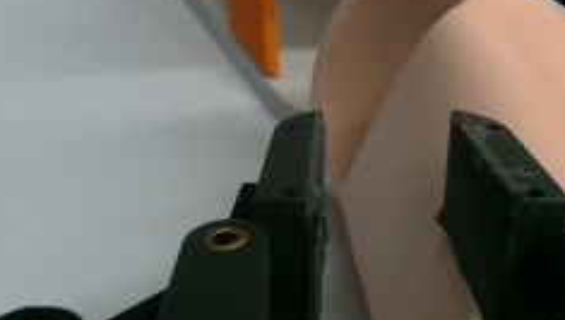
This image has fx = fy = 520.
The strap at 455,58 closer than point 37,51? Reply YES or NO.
YES
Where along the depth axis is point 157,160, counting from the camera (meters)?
around 0.21 meters
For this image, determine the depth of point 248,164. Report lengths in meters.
around 0.23 meters
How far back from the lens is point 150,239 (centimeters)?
around 19 centimeters
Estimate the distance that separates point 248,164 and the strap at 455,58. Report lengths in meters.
around 0.11 meters
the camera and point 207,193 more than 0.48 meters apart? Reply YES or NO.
NO
